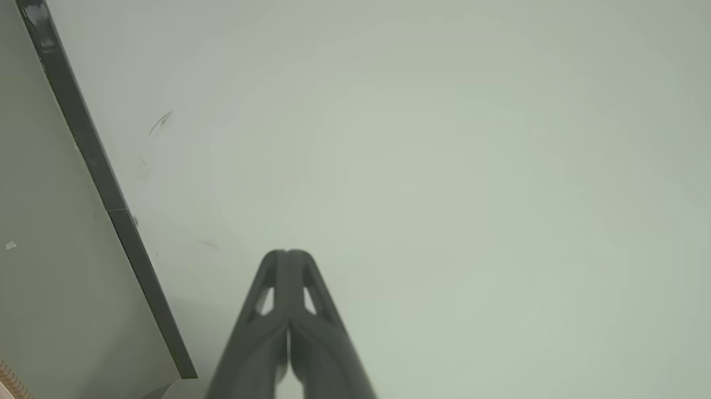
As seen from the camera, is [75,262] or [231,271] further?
[231,271]

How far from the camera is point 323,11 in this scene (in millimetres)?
589

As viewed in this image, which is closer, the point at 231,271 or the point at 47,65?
the point at 47,65

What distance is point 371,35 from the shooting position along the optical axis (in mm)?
585

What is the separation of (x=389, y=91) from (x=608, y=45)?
0.826ft

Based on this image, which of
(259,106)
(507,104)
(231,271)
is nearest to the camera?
(507,104)

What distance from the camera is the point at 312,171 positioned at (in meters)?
0.704

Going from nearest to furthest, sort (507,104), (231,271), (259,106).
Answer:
1. (507,104)
2. (259,106)
3. (231,271)

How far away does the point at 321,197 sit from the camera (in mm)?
704

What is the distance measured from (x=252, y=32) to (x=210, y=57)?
3.08 inches

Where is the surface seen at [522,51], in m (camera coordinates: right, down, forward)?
(0.194, -0.174, 0.505)

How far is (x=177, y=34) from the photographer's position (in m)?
0.585

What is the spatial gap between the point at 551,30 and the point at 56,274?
30.91 inches

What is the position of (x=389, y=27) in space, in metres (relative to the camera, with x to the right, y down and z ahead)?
(0.044, -0.232, 0.561)

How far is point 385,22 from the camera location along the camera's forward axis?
0.563 meters

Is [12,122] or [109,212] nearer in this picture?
[12,122]

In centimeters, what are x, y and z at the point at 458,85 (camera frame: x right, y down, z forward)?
(12.8, -14.5, 53.9)

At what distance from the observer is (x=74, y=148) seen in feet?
2.236

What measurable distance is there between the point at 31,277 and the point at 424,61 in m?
0.654

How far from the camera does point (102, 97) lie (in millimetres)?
623

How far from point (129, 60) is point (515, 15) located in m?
0.549

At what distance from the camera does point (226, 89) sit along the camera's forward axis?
2.077 feet

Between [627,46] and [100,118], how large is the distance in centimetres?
75.5
